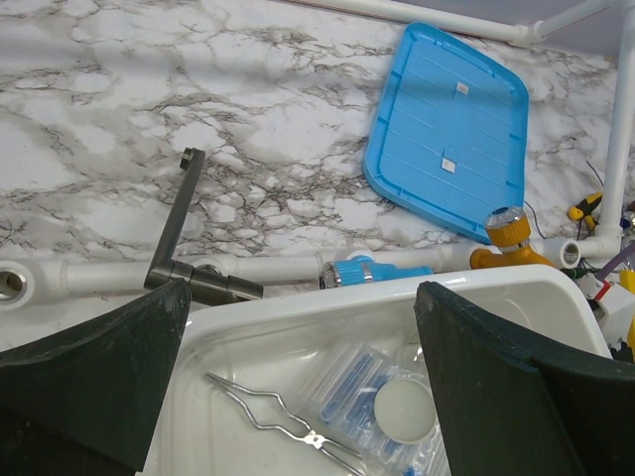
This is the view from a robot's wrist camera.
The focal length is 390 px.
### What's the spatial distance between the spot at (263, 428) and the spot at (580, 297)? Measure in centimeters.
Approximately 29.6 cm

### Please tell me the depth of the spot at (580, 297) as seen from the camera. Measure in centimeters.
Approximately 30.6 cm

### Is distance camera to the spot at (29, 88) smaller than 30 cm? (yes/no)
No

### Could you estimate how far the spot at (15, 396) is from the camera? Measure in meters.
Approximately 0.064 m

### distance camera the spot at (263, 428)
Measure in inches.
Approximately 14.2 in

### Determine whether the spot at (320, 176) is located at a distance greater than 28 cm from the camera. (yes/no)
Yes

